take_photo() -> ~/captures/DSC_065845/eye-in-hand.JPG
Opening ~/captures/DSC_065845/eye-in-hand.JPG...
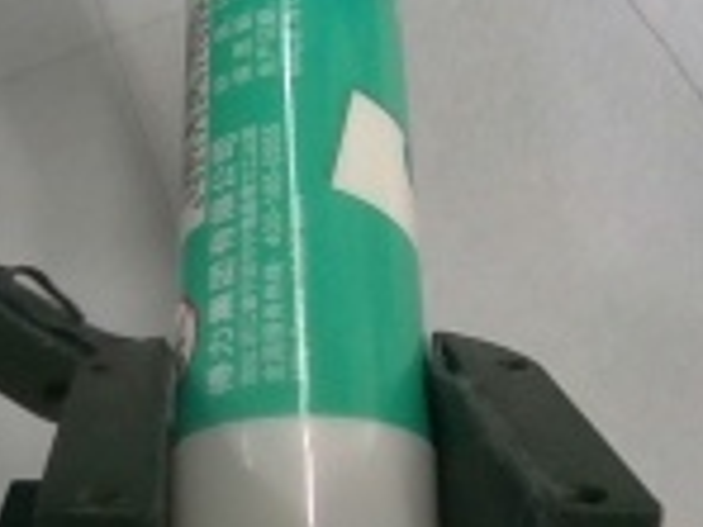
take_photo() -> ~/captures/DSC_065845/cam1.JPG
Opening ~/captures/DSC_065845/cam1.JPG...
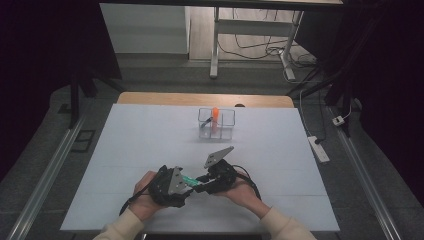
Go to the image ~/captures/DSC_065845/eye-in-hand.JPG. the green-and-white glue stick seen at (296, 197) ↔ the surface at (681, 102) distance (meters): 0.120
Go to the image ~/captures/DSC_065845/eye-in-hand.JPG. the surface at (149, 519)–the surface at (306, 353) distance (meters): 0.020
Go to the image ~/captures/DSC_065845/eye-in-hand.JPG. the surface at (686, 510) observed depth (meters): 0.150
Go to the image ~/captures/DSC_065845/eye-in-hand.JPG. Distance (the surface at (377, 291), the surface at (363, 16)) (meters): 0.028
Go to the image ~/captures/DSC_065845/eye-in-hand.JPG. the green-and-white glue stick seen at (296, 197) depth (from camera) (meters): 0.085
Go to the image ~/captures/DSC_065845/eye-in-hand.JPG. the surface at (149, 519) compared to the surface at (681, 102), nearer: surface at (149, 519)
